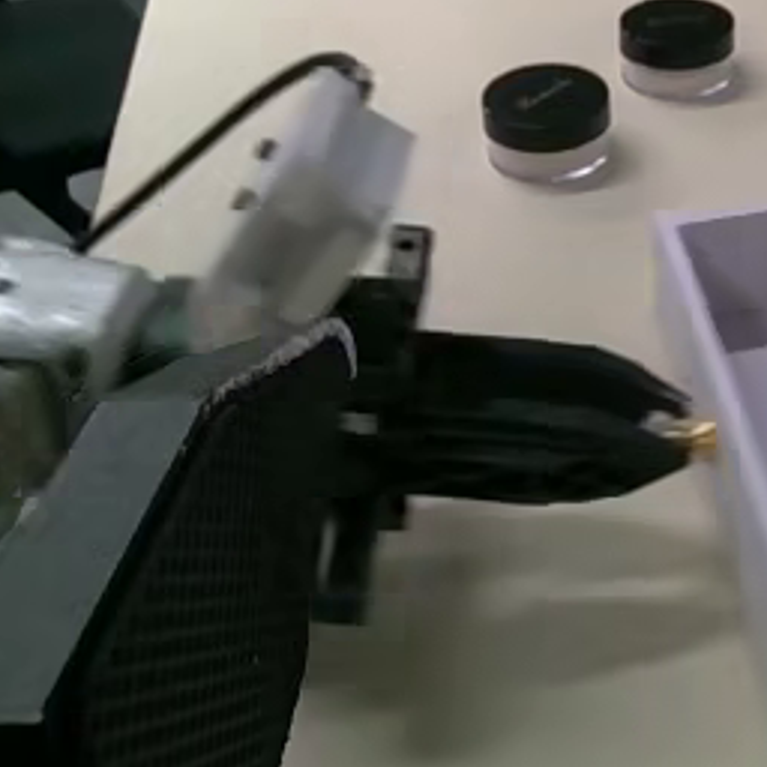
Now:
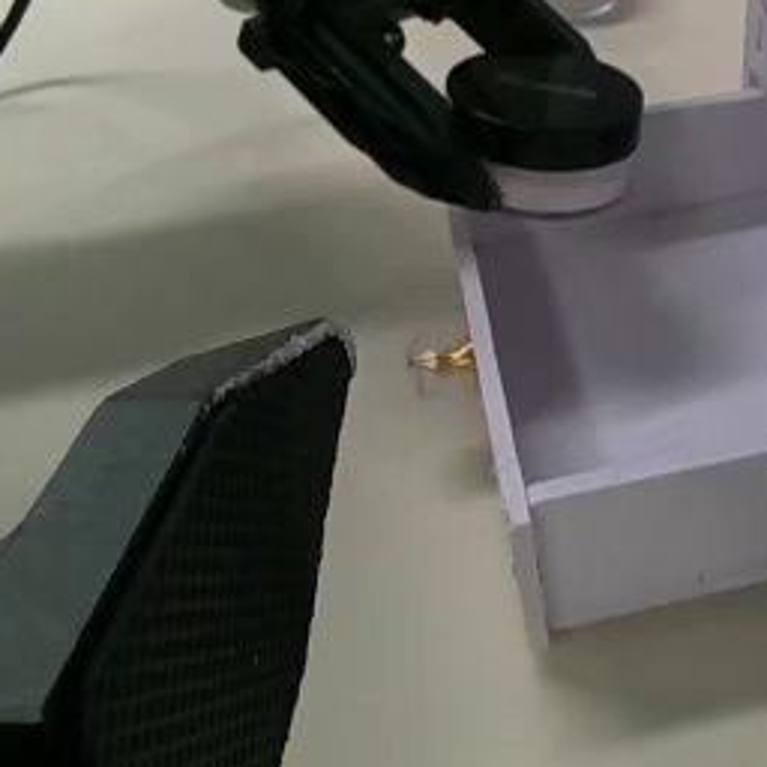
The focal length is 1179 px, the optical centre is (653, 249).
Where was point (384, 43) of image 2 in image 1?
moved
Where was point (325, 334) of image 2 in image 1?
on the gripper
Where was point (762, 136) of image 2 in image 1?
out of view
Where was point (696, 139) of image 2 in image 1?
out of view
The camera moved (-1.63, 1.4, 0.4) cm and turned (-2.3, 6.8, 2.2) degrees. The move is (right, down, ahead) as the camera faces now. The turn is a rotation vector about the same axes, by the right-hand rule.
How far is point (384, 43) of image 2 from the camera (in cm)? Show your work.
Same point in image 1: it moved, so can't triangulate
Depth: about 31.5 cm
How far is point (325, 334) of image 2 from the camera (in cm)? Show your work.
Same point in image 1: it moves with the camera, so can't triangulate
Depth: about 9.8 cm
